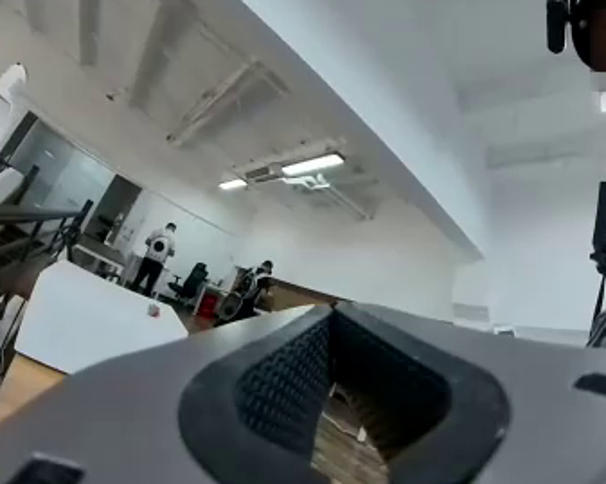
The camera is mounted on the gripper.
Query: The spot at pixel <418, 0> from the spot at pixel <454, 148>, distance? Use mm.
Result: Around 1321 mm.
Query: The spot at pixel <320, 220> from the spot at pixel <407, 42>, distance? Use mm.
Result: Around 3830 mm.
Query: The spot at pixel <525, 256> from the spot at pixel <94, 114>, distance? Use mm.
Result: Around 8086 mm.
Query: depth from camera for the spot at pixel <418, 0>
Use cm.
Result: Around 145.1 cm.
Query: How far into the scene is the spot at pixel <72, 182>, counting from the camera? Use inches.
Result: Around 227.1 in.
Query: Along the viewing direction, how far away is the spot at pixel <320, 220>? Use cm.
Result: Around 524.3 cm.
